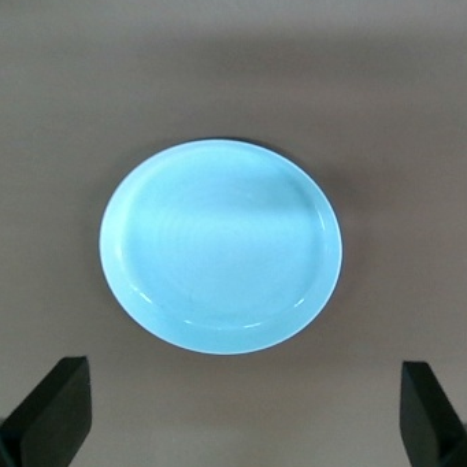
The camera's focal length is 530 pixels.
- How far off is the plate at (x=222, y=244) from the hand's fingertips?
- 26.7cm
